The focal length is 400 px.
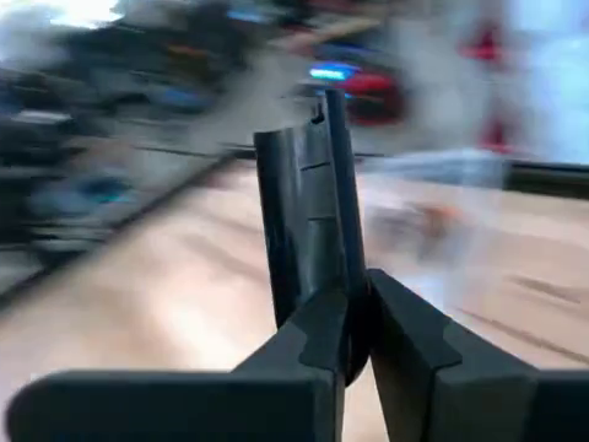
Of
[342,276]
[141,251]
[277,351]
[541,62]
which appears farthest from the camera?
[541,62]

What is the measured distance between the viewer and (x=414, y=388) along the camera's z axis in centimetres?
6.6

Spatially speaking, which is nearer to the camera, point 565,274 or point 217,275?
point 565,274

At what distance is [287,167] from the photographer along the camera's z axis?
0.363ft

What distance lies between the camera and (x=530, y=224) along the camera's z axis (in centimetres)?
29.9

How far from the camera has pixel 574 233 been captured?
27.1 cm

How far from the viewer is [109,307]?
46.9 cm

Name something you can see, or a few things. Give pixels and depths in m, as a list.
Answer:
- dark flat strip (306,221): 0.107 m

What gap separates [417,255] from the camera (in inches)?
12.69

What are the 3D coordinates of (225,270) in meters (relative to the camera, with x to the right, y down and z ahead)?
(-0.073, 0.053, 0.433)

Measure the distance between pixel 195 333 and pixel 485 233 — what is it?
0.859 ft

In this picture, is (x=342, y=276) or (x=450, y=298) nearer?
(x=342, y=276)

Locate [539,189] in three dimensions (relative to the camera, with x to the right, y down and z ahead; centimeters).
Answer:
(21.4, -2.7, 33.3)

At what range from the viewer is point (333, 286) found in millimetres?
90

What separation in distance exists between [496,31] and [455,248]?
1.113 metres

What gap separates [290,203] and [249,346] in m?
0.233

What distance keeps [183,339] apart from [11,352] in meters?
0.251

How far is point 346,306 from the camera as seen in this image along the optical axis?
8.0cm
